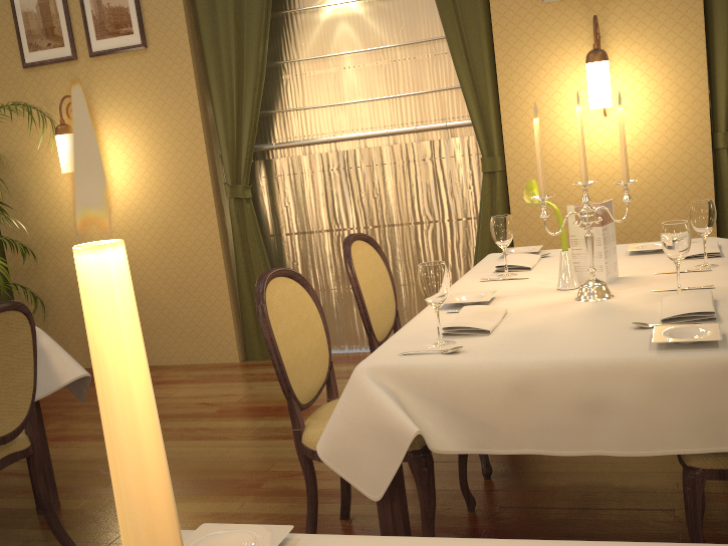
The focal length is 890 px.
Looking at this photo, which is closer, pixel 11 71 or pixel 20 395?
pixel 20 395

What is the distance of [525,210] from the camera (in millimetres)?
4941

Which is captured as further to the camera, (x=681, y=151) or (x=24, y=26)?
(x=24, y=26)

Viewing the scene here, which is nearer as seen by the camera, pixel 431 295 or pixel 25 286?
pixel 431 295

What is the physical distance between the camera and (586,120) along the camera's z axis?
4741mm

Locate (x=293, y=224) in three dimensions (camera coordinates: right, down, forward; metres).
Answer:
(-0.44, -0.31, 5.63)

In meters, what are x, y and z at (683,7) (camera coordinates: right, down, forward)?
(1.62, -1.35, 4.48)

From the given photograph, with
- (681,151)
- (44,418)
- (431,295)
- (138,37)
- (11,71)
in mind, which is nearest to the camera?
(431,295)

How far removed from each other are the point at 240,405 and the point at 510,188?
190 centimetres

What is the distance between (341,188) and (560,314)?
302cm

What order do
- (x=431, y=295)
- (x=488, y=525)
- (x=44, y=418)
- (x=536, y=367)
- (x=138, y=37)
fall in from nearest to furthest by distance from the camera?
(x=536, y=367)
(x=431, y=295)
(x=488, y=525)
(x=44, y=418)
(x=138, y=37)

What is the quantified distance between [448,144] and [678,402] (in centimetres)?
331

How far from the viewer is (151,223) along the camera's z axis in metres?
5.76

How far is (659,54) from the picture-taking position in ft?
15.0

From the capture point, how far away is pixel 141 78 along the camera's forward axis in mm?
5581

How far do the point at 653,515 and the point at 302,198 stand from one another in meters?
3.25

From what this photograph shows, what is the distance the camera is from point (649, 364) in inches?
81.9

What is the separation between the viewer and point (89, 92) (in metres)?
5.72

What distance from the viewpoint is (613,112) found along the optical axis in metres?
4.69

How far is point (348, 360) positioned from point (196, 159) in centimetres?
156

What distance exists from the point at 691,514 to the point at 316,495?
1.17 meters

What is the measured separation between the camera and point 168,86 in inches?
218

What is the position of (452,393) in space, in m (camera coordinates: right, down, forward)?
(0.22, 0.31, 2.25)
